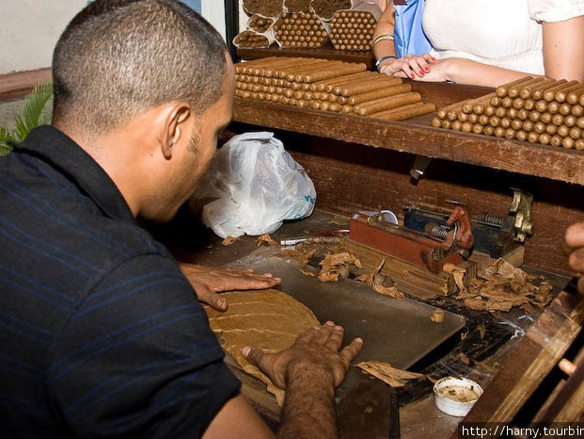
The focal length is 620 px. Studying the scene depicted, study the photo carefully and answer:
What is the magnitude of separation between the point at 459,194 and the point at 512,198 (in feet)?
0.89

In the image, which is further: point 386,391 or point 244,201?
point 244,201

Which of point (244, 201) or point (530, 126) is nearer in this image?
point (530, 126)

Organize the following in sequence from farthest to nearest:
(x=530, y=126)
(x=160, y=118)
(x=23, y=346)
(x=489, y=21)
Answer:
(x=489, y=21) > (x=530, y=126) > (x=160, y=118) > (x=23, y=346)

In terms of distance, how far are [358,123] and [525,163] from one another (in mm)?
750

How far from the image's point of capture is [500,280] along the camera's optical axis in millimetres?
2650

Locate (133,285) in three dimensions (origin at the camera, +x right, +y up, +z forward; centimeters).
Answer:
(-29, -12, 115)

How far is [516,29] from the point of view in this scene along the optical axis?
2857 millimetres

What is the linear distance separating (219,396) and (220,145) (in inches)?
100

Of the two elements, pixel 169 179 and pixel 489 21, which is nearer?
pixel 169 179

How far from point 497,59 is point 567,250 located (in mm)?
1898

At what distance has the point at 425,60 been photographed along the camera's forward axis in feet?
10.5

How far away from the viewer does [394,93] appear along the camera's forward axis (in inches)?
117

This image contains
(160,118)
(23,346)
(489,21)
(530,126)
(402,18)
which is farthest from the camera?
(402,18)

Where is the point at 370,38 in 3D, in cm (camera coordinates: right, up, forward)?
(59, 134, 460)

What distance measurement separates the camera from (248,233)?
3241 mm

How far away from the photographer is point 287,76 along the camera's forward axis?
9.86 ft

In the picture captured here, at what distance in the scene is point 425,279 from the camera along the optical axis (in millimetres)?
2627

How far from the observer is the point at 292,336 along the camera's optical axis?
7.20ft

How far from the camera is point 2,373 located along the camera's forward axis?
118cm

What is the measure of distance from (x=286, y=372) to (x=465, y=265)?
1.13 m

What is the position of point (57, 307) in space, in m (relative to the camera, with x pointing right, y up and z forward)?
(-0.42, -0.16, 1.12)

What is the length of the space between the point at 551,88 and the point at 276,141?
4.97 ft
